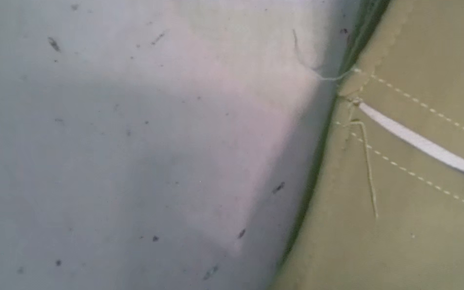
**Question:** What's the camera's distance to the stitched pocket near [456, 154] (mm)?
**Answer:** The depth is 96 millimeters.

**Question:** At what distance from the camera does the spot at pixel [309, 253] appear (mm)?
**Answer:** About 98 millimeters from the camera.

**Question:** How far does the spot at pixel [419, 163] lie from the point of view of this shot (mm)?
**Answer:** 97 millimeters or so.

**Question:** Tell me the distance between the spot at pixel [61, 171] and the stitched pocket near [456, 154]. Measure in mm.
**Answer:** Estimated: 117 millimeters.

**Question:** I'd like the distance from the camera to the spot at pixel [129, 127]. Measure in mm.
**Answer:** The spot at pixel [129, 127] sits about 98 millimeters away.

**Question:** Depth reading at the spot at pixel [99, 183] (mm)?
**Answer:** Depth: 97 millimeters.

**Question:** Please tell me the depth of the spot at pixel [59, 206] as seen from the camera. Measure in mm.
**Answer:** Roughly 96 millimeters from the viewpoint.

